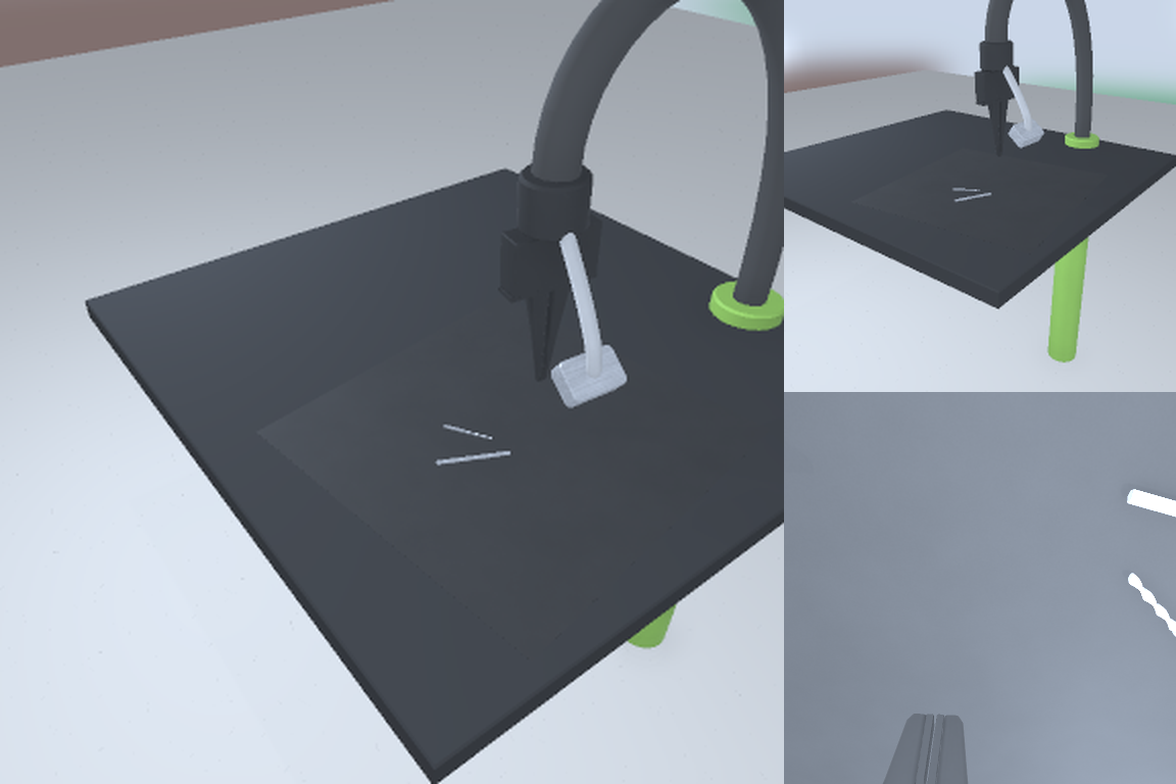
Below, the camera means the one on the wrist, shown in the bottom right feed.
camera to point x=786, y=779 distance pls
Give it in m. A rough figure will do. Tell me briefly. Estimated at 0.24 metres.
Work out how far point x=874, y=496 is from the camera's viewpoint. Give it in m. A rough figure will do. Tell me briefly. 0.13 metres from the camera.
I'd like to know which is nearer the camera: point x=960, y=662 or point x=853, y=554. Tell me briefly. Looks like point x=853, y=554.
Compute the depth of point x=838, y=622 in camera coordinates. Give it in m. A rough figure will do. Tell me briefly. Roughly 0.17 metres.
Give an estimate of the distance between point x=838, y=622 and point x=786, y=779. Give it in m. A rough figure will do. Tell me briefly. I get 0.13 metres.
